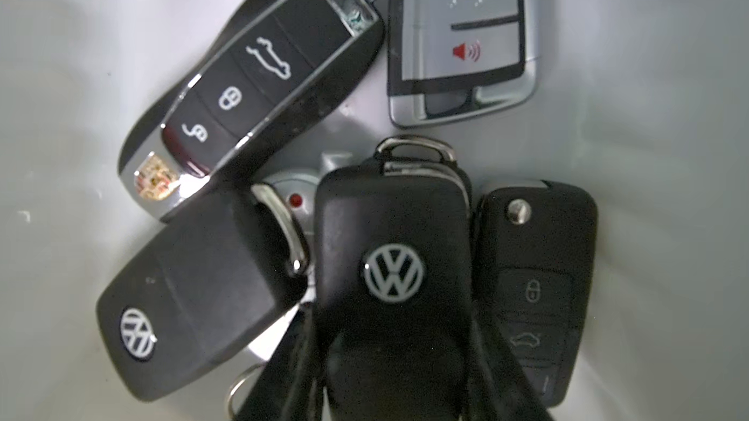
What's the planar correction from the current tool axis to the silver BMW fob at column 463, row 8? right 0.8 inches and up 3.1 inches
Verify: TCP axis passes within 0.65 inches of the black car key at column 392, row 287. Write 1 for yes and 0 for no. 0
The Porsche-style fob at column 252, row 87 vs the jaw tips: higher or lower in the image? higher
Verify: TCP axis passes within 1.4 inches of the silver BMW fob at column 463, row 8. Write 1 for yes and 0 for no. 0
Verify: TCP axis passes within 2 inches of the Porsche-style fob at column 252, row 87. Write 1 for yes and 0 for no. 0
